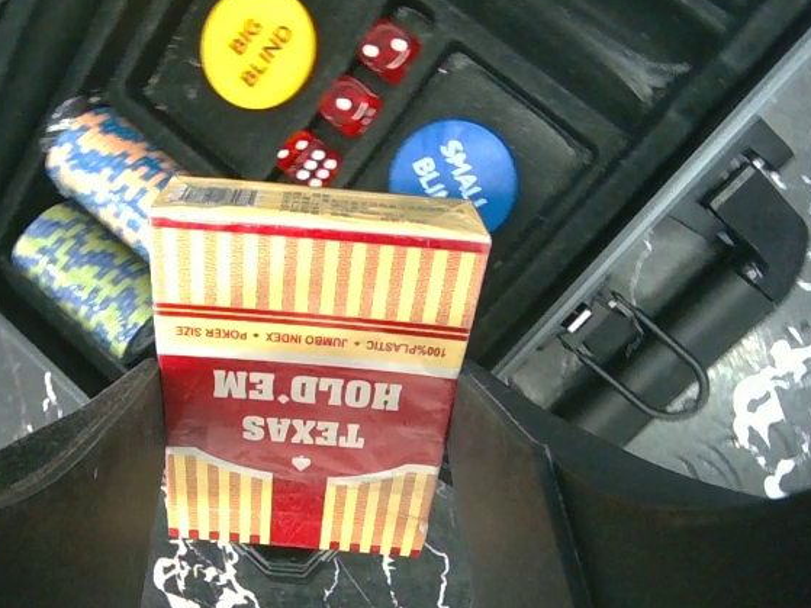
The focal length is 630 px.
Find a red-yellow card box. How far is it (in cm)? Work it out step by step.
Location: (314, 359)
Edge pixels: (158, 355), (456, 380)
Span in the image = sqrt((456 - 158)^2 + (380 - 355)^2) = 299 px
Real span ≈ 6.2 cm
Distance from the camera = focal length * real span / span in the image = 630 * 6.2 / 299 = 13.1 cm
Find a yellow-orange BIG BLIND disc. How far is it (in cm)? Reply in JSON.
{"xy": [256, 47], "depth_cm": 25.7}
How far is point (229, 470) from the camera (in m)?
0.145
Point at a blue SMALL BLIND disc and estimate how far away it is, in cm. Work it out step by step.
Location: (453, 171)
Edge pixels: (401, 145), (518, 190)
Span in the image = sqrt((518 - 401)^2 + (190 - 145)^2) = 125 px
Real span ≈ 4.8 cm
Distance from the camera = focal length * real span / span in the image = 630 * 4.8 / 125 = 24.2 cm
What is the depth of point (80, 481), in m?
0.086
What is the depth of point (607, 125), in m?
0.212
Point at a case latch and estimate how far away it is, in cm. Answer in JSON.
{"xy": [692, 366], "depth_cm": 21.7}
